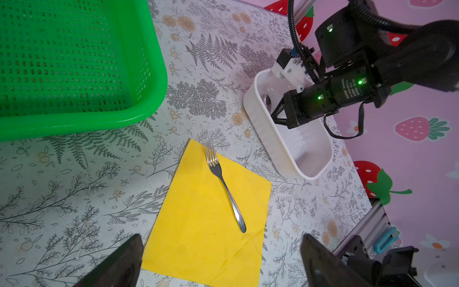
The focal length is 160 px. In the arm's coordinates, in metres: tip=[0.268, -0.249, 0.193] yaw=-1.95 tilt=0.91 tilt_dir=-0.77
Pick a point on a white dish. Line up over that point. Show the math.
White dish: at (298, 147)
Spot straight below the gripper: (169, 226)
Offset right in the image ≈ 0.323 m
Offset up in the image ≈ 0.171 m
Image right, in the arm's axes = (cos(yaw), sin(yaw)) = (cos(-1.95), sin(-1.95)) = (-0.370, -0.929)
Image up, in the arm's axes = (-sin(yaw), cos(yaw)) = (0.929, -0.370)
Move = offset right × image right + offset up × image up = 0.323 × (-0.370, -0.929) + 0.171 × (0.929, -0.370) = (0.039, -0.363) m
Goal = tip + move = (0.268, -0.249) + (0.039, -0.363) = (0.307, -0.612) m
Distance to move = √(0.039² + (-0.363)²) = 0.365 m
Already lined up (within 0.02 m)? 0.365 ≥ 0.02, so no
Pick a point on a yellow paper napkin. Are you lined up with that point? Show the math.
Yellow paper napkin: at (198, 248)
Spot straight below the gripper: (169, 226)
Offset right in the image ≈ 0.049 m
Offset up in the image ≈ -0.033 m
Image right, in the arm's axes = (cos(yaw), sin(yaw)) = (cos(-1.95), sin(-1.95)) = (-0.370, -0.929)
Image up, in the arm's axes = (-sin(yaw), cos(yaw)) = (0.929, -0.370)
Move = offset right × image right + offset up × image up = 0.049 × (-0.370, -0.929) + (-0.033) × (0.929, -0.370) = (-0.049, -0.033) m
Goal = tip + move = (0.268, -0.249) + (-0.049, -0.033) = (0.219, -0.282) m
Distance to move = √((-0.049)² + (-0.033)²) = 0.059 m
Lined up (within 0.02 m)? 0.059 ≥ 0.02, so no
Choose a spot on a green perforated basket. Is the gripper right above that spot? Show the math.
Green perforated basket: at (83, 75)
Spot straight below the gripper: (169, 226)
Offset right in the image ≈ -0.149 m
Offset up in the image ≈ 0.204 m
Image right, in the arm's axes = (cos(yaw), sin(yaw)) = (cos(-1.95), sin(-1.95)) = (-0.370, -0.929)
Image up, in the arm's axes = (-sin(yaw), cos(yaw)) = (0.929, -0.370)
Move = offset right × image right + offset up × image up = -0.149 × (-0.370, -0.929) + 0.204 × (0.929, -0.370) = (0.245, 0.063) m
Goal = tip + move = (0.268, -0.249) + (0.245, 0.063) = (0.513, -0.186) m
Distance to move = √(0.245² + 0.063²) = 0.253 m
Lined up (within 0.02 m)? 0.253 ≥ 0.02, so no
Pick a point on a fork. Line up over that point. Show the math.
Fork: at (211, 154)
Spot straight below the gripper: (169, 226)
Offset right in the image ≈ 0.066 m
Offset up in the image ≈ 0.116 m
Image right, in the arm's axes = (cos(yaw), sin(yaw)) = (cos(-1.95), sin(-1.95)) = (-0.370, -0.929)
Image up, in the arm's axes = (-sin(yaw), cos(yaw)) = (0.929, -0.370)
Move = offset right × image right + offset up × image up = 0.066 × (-0.370, -0.929) + 0.116 × (0.929, -0.370) = (0.083, -0.104) m
Goal = tip + move = (0.268, -0.249) + (0.083, -0.104) = (0.351, -0.353) m
Distance to move = √(0.083² + (-0.104)²) = 0.133 m
Already lined up (within 0.02 m)? 0.133 ≥ 0.02, so no
